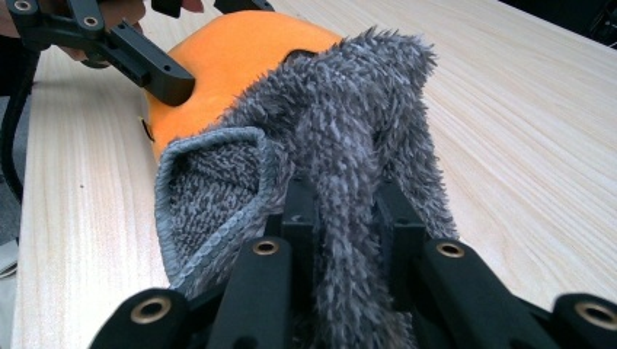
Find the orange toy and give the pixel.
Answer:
(235, 50)

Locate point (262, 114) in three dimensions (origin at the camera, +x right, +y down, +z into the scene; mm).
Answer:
(-16, -21, 111)

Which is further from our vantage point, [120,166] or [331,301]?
[120,166]

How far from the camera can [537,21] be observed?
0.432 metres

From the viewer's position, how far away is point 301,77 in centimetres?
10.3

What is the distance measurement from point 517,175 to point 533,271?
78 mm

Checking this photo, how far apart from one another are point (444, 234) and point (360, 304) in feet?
0.148

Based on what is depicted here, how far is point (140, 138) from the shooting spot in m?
0.237

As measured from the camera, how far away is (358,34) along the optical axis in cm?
37.6

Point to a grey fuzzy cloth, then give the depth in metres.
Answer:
[342, 122], 0.092 metres

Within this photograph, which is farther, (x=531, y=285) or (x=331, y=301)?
(x=531, y=285)

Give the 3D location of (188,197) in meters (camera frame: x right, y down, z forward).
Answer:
(-0.046, 0.009, 0.122)

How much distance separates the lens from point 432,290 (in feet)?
0.201

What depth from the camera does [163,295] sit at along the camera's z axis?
59mm

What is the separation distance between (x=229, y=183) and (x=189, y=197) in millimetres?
18

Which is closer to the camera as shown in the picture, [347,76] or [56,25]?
[347,76]

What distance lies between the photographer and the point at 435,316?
6.0 cm

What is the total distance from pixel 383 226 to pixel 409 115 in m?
0.042

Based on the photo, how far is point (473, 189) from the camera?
21.6cm
